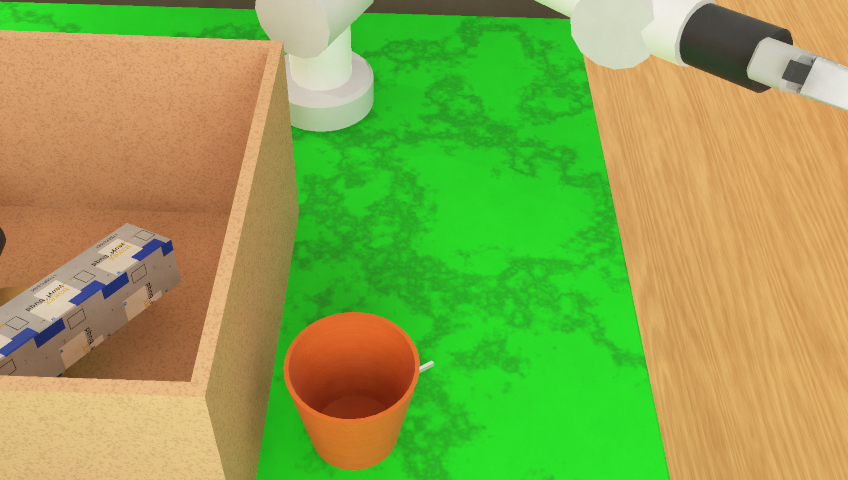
In this image, the depth of the cup at (x=352, y=386) is roughly 0.628 meters.
From the viewpoint of this photo, the spot at pixel (x=586, y=443) is 0.618 meters away.
The spot at pixel (x=666, y=49) lies at roughly 0.722 meters from the camera.
The camera is separated from the spot at pixel (x=47, y=46) by 0.638 meters.
The estimated distance from the spot at pixel (x=666, y=49) to the cup at (x=352, y=386) is 0.365 meters.
